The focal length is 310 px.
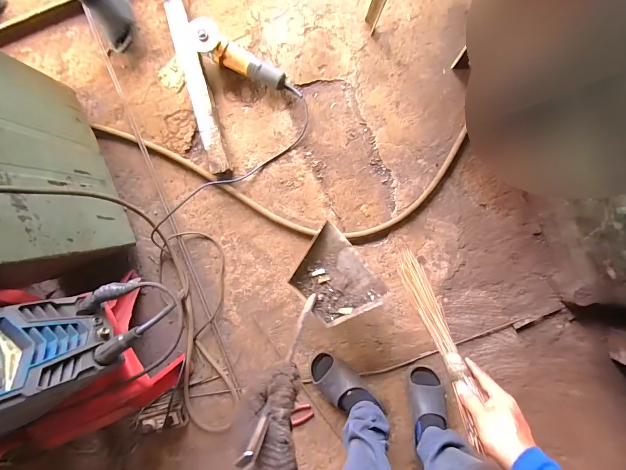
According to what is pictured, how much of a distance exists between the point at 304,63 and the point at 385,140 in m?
0.328

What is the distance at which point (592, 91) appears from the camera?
2.114 ft

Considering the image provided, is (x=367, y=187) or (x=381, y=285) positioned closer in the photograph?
(x=381, y=285)

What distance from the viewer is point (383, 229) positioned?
0.939 meters

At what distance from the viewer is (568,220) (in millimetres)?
849

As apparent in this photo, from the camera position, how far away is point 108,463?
0.956 meters

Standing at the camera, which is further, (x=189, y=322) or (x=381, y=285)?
(x=189, y=322)

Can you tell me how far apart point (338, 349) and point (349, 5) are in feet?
3.316

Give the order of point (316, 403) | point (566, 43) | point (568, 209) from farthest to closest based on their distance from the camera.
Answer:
point (316, 403)
point (568, 209)
point (566, 43)

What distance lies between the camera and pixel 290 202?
0.947 m

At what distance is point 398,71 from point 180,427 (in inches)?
48.62

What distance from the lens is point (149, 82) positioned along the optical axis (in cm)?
91.8

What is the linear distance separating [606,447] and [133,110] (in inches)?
67.16

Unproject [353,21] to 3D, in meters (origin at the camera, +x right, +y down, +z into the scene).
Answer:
(0.116, -0.617, 0.900)

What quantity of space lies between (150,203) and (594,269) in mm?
1272

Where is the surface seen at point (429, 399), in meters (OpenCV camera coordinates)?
(0.325, 0.458, 0.875)

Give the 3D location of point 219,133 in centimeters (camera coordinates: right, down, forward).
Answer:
(-27.0, -29.2, 90.0)

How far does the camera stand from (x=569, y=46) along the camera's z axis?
25.54 inches

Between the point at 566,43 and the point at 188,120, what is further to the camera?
the point at 188,120

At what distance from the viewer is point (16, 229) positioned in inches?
21.91

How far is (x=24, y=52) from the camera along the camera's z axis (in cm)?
90.7

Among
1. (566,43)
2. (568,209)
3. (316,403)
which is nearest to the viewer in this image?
(566,43)

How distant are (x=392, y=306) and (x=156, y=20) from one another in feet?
3.587
